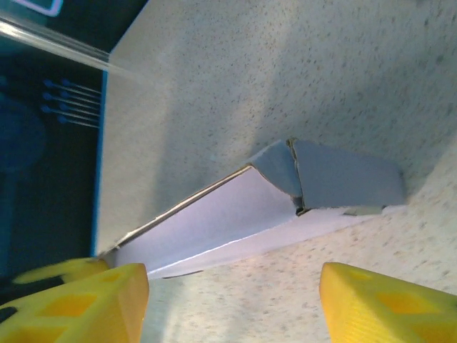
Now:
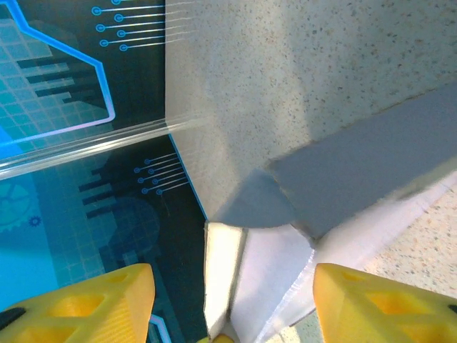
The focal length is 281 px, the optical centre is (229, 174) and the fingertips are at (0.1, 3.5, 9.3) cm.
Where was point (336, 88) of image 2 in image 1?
[301, 110]
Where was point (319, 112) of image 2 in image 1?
[277, 122]
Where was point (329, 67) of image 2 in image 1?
[305, 92]
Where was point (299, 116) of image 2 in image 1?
[257, 117]
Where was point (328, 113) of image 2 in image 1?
[283, 126]
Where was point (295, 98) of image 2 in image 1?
[263, 102]
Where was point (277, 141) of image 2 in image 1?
[225, 128]
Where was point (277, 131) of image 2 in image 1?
[230, 121]
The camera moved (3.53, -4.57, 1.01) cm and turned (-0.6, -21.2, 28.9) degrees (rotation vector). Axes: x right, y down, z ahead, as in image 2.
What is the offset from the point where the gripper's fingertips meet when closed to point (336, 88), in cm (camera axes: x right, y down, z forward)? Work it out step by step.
Same point in image 1: (301, 110)
Lens distortion: small
Without the rotation = (301, 110) rotated by (0.6, 21.2, -28.9) degrees = (373, 37)
Parallax in y = 37 - 88 = -51 px
Pixels from centre = 37 - 174 = -137 px
Depth = (focal length × move down - pixels from centre × move ahead) / parallax = (281 × (-4.57) - (-137) × 1.01) / (-51) = (-1284.17 - (-138.37)) / (-51) = -1145.8 / (-51) = 22.5 cm
Right of the camera = (x - centre x) × depth / focal length = (336 - 229) × 22.5 / 281 = 8.6 cm
Down from the camera = (y - centre y) × depth / focal length = (88 - 174) × 22.5 / 281 = -6.9 cm
Offset = (right, down, depth) - fingertips = (8.6, -6.9, 22.5) - (0.1, 3.5, 9.3) = (8.5, -10.4, 13.2) cm
If I closed now, would that point be between the fingertips? no
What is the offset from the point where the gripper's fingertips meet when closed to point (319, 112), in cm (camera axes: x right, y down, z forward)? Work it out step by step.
Same point in image 1: (277, 122)
Lens distortion: small
Without the rotation = (277, 122) rotated by (0.6, 21.2, -28.9) degrees = (354, 66)
Parallax in y = 66 - 112 = -46 px
Pixels from centre = 66 - 174 = -108 px
Depth = (focal length × move down - pixels from centre × move ahead) / parallax = (281 × (-4.57) - (-108) × 1.01) / (-46) = (-1284.17 - (-109.08)) / (-46) = -1175.09 / (-46) = 25.5 cm
Right of the camera = (x - centre x) × depth / focal length = (319 - 229) × 25.5 / 281 = 8.2 cm
Down from the camera = (y - centre y) × depth / focal length = (112 - 174) × 25.5 / 281 = -5.6 cm
Offset = (right, down, depth) - fingertips = (8.2, -5.6, 25.5) - (0.1, 3.5, 9.3) = (8.1, -9.1, 16.2) cm
If I closed now, would that point be between the fingertips? no
